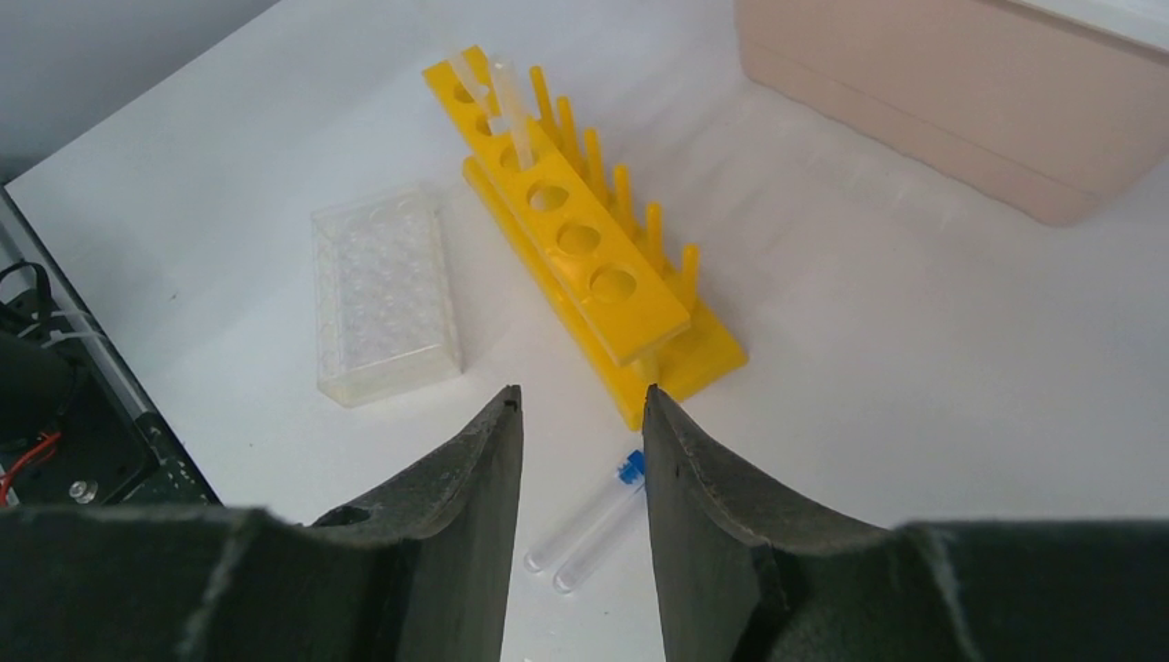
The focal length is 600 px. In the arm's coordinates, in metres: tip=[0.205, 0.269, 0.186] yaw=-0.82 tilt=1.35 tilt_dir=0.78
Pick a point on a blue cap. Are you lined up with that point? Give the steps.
Blue cap: at (626, 472)
Spot straight below the gripper: (635, 516)
Offset right in the picture: about -0.003 m
Offset up in the picture: about 0.022 m
Picture right, in the arm's axes = (cos(yaw), sin(yaw)) = (cos(-0.82), sin(-0.82)) = (0.682, -0.731)
Picture up, in the arm's axes = (-sin(yaw), cos(yaw)) = (0.731, 0.682)
Move = offset right * picture right + offset up * picture up = -0.003 * (0.682, -0.731) + 0.022 * (0.731, 0.682) = (0.014, 0.017) m
New position = tip + move = (0.205, 0.269) + (0.014, 0.017) = (0.219, 0.286) m
Length of the move = sqrt(0.014^2 + 0.017^2) = 0.022 m
Lined up (within 0.02 m)? 0.022 >= 0.02, so no
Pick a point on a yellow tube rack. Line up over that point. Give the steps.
Yellow tube rack: at (651, 337)
Spot straight below the gripper: (635, 516)
Offset right in the picture: about 0.016 m
Offset up in the picture: about 0.061 m
Picture right, in the arm's axes = (cos(yaw), sin(yaw)) = (cos(-0.82), sin(-0.82)) = (0.682, -0.731)
Picture up, in the arm's axes = (-sin(yaw), cos(yaw)) = (0.731, 0.682)
Move = offset right * picture right + offset up * picture up = 0.016 * (0.682, -0.731) + 0.061 * (0.731, 0.682) = (0.056, 0.030) m
New position = tip + move = (0.205, 0.269) + (0.056, 0.030) = (0.261, 0.299) m
Length of the move = sqrt(0.056^2 + 0.030^2) = 0.064 m
Lined up already (within 0.02 m)? 0.064 >= 0.02, so no
